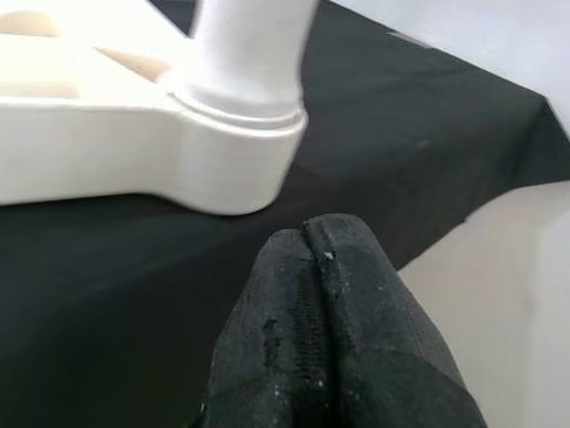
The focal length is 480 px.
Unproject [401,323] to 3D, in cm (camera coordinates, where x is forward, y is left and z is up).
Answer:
(6.4, -1.5, -1.4)

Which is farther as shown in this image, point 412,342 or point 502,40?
point 502,40

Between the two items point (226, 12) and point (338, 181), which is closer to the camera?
point (226, 12)

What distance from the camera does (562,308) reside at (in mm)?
608

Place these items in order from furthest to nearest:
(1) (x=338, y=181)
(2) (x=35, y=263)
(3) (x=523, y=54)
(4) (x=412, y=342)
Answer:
(3) (x=523, y=54) → (1) (x=338, y=181) → (2) (x=35, y=263) → (4) (x=412, y=342)

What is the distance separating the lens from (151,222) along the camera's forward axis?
7.27 inches

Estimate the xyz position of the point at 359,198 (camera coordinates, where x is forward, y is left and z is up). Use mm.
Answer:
(269, -42, 9)

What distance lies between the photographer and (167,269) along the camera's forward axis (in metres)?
0.174

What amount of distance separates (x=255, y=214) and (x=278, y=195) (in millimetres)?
19

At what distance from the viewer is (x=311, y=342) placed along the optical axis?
0.064m

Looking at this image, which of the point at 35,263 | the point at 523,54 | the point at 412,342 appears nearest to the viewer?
the point at 412,342

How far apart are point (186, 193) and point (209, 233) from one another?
2.0 centimetres

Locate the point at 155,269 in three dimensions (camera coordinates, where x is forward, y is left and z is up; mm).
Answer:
(171, 46, -20)

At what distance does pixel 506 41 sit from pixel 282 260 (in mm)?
584

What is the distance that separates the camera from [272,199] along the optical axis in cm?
21.4

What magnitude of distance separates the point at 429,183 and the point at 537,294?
37.2 cm

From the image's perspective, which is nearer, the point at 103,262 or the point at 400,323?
the point at 400,323

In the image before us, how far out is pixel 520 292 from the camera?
63.3cm

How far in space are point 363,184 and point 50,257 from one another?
6.70 inches

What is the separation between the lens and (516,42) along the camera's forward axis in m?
0.548

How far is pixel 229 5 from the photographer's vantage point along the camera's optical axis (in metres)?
0.159

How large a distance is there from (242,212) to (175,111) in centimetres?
5.1

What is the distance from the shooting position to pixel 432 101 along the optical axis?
420 mm
